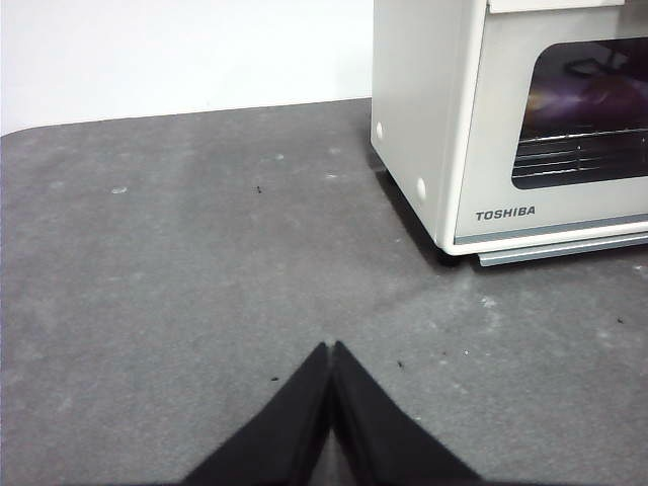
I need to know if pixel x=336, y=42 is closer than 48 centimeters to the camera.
no

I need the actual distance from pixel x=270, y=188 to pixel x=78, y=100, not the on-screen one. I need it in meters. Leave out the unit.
0.372

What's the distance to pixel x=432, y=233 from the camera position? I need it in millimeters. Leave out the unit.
328

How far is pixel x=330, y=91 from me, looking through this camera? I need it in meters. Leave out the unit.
0.711

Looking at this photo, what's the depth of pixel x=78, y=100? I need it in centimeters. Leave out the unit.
65.0

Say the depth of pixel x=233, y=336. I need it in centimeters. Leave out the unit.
29.7

